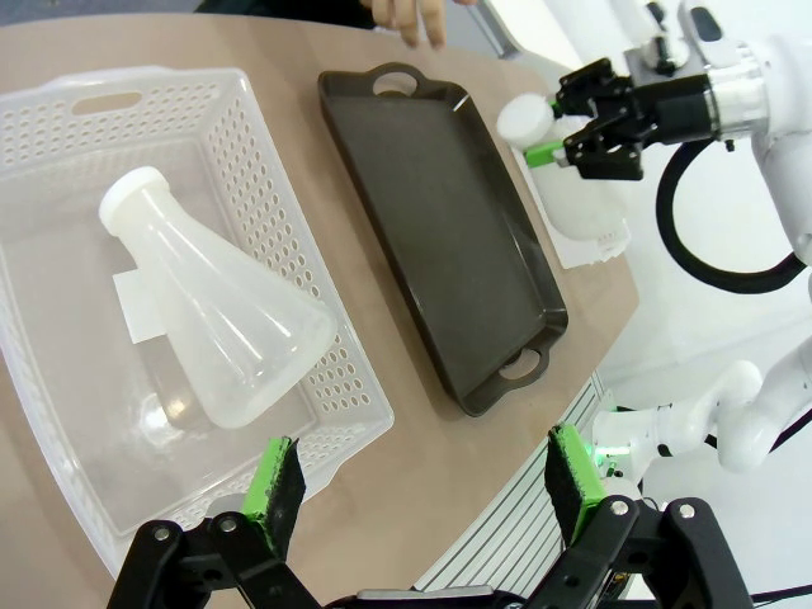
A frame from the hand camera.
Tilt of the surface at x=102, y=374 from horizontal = 0°
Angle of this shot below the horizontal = 44°
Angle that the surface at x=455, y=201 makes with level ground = 0°
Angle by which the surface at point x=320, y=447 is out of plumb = 4°
